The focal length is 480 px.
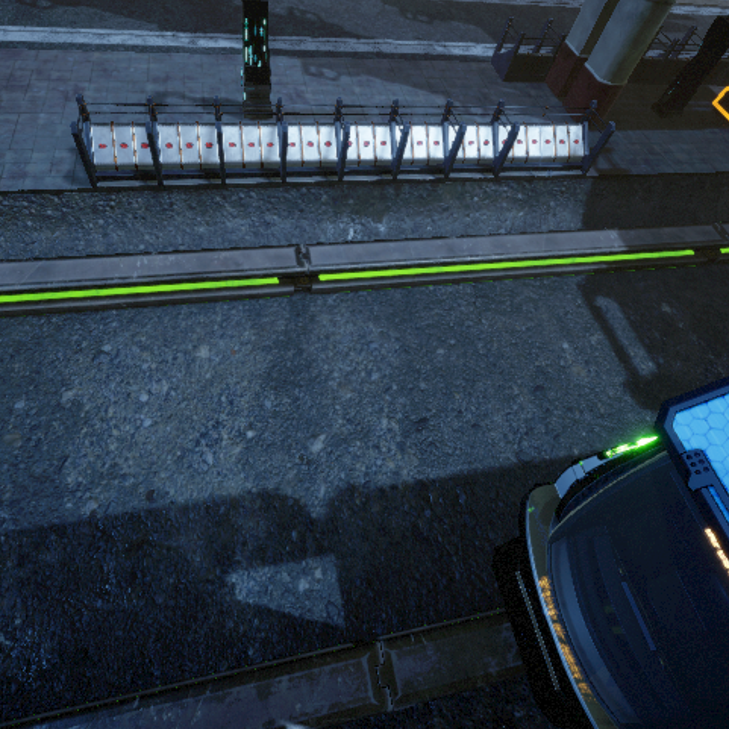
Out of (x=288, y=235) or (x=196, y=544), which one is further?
(x=288, y=235)

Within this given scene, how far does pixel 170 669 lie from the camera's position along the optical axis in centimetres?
647

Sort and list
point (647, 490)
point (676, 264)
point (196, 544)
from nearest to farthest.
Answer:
point (647, 490) < point (196, 544) < point (676, 264)

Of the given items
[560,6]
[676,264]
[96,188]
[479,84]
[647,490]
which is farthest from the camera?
[560,6]

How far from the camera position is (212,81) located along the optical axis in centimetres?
1099

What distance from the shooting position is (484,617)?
22.1 feet

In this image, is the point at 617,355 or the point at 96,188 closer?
the point at 96,188

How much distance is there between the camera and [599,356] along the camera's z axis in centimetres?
1010

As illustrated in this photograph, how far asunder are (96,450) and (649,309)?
11.3 metres

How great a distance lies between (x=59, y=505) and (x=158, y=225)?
5.35 meters

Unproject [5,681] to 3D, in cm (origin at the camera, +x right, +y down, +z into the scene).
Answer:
(-437, 381, 611)

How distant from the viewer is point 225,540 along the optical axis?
728 centimetres

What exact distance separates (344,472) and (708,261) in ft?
34.6

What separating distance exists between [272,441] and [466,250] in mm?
5464

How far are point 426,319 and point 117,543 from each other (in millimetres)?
6539

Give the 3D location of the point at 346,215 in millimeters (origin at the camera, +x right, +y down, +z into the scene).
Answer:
(-403, -3268, 10274)

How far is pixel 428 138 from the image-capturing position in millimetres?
10169

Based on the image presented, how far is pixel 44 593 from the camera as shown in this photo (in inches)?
259

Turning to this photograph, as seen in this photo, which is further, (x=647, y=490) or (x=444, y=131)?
(x=444, y=131)

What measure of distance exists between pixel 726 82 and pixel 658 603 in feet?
55.8

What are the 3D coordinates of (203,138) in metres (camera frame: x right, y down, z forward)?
(-3.17, -4.47, 9.03)

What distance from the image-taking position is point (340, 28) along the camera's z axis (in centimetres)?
1319

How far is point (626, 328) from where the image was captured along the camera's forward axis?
10.6m
